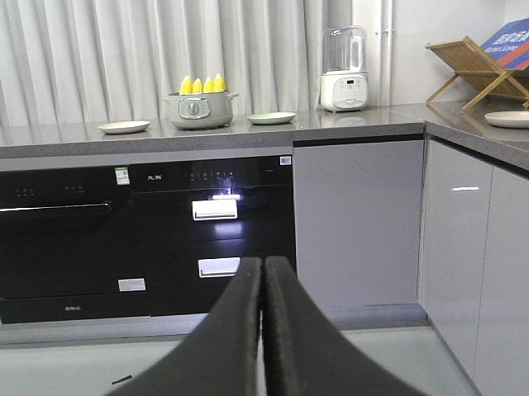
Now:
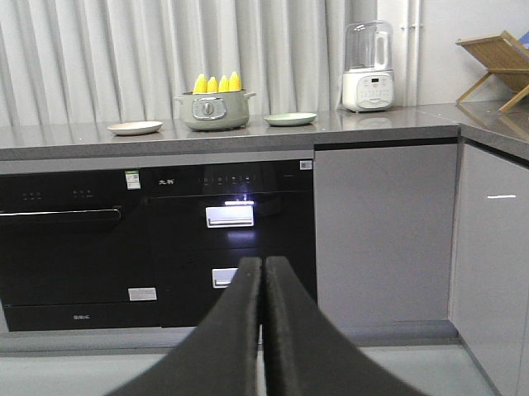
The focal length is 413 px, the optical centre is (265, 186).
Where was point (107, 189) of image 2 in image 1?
[98, 185]
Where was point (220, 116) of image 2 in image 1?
[205, 116]
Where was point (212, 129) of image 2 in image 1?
[198, 128]
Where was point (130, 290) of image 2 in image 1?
[120, 281]
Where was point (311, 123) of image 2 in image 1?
[290, 122]
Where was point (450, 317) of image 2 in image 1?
[419, 300]
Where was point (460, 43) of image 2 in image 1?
[429, 47]
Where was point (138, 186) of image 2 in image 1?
[127, 182]
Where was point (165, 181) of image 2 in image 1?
[153, 177]
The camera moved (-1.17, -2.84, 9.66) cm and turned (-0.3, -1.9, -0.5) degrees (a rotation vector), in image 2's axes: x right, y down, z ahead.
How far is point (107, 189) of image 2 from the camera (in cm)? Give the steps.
Match in image 1: (98, 185)
Lens distortion: small
Without the rotation = (98, 185) rotated by (0.3, 1.9, 0.5) degrees = (114, 181)
Shift in y = 181 - 189 = -8 px, too small to triangulate
Estimated depth ≈ 141.3 cm
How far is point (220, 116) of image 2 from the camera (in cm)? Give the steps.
Match in image 1: (205, 116)
Lens distortion: small
Without the rotation = (205, 116) rotated by (0.3, 1.9, 0.5) degrees = (219, 114)
Shift in y = 114 - 116 = -2 px, too small to triangulate
Estimated depth ≈ 142.3 cm
